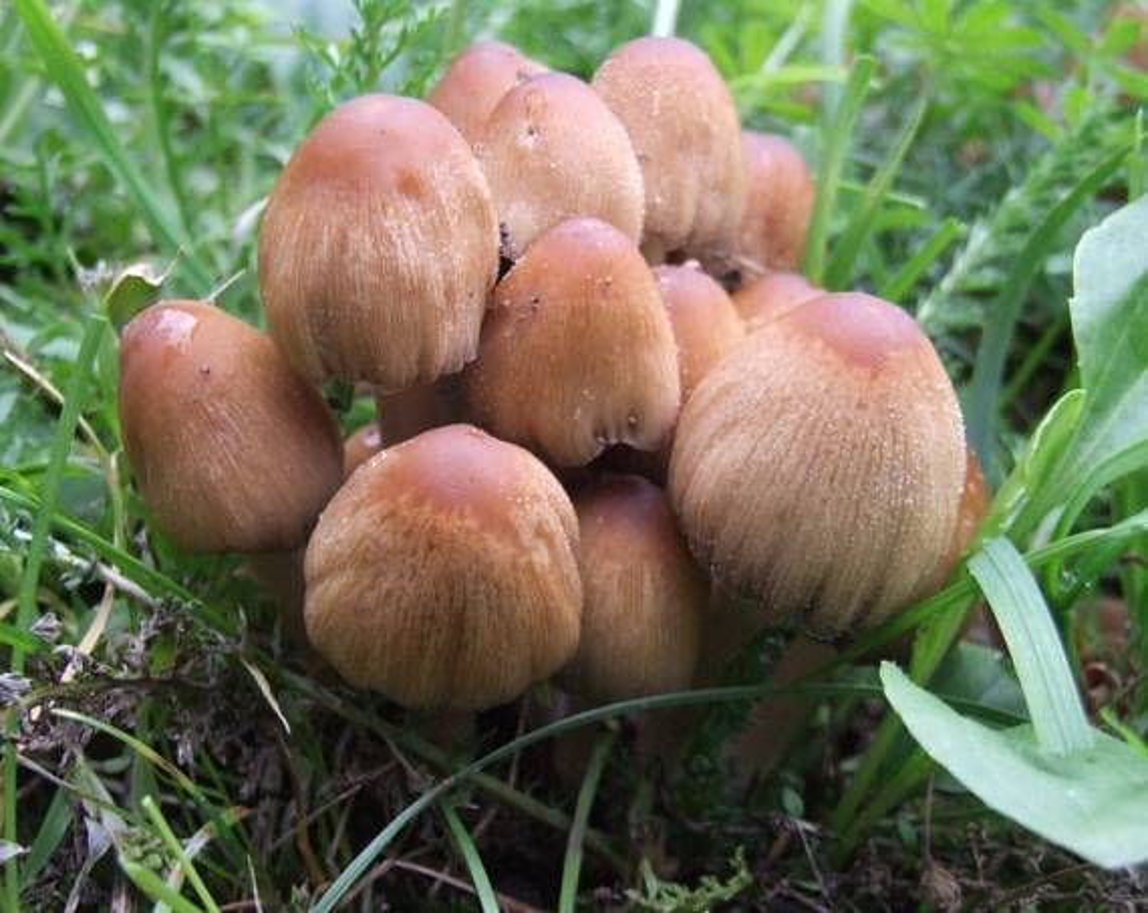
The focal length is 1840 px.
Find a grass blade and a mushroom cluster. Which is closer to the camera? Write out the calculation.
Grass blade: pixel (1014, 307), depth ≈ 21.2 cm
Mushroom cluster: pixel (550, 396), depth ≈ 17.8 cm
Compare the depths: 17.8 < 21.2
Closer: mushroom cluster
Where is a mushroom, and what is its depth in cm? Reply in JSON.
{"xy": [822, 466], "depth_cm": 16.6}
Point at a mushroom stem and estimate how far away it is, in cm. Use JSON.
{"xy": [444, 726], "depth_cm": 18.8}
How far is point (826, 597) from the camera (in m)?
0.169
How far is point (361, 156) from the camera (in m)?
0.170
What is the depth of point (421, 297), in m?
0.170
